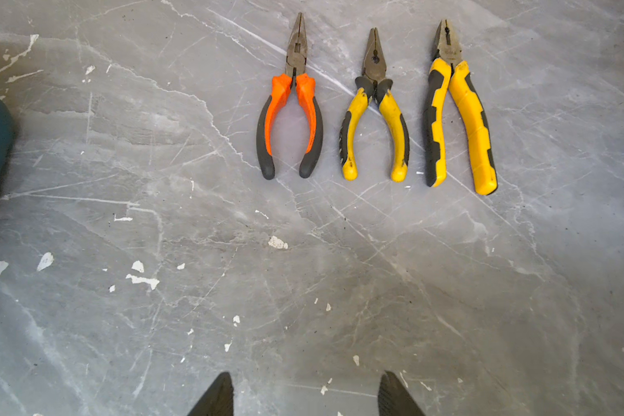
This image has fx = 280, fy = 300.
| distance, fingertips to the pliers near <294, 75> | 10 in. |
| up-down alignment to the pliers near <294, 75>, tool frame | 4 in up. |
